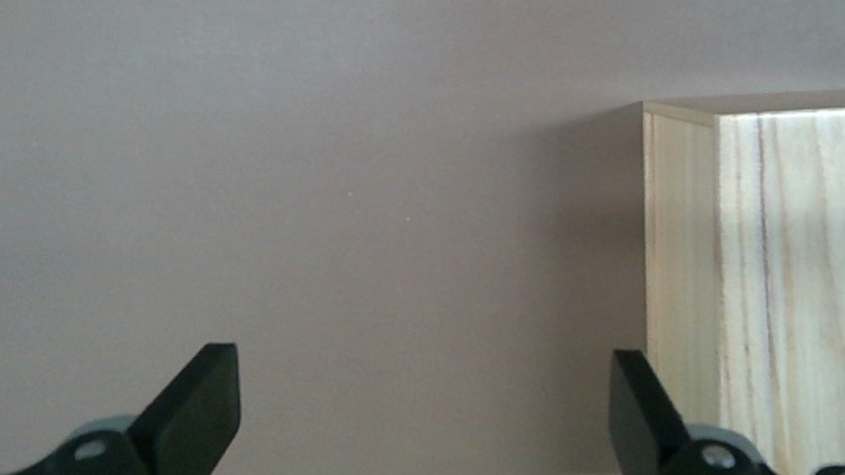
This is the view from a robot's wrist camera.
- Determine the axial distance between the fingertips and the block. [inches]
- About 11.1 in, forward only.
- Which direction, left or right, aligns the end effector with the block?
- Right, judging by the image.
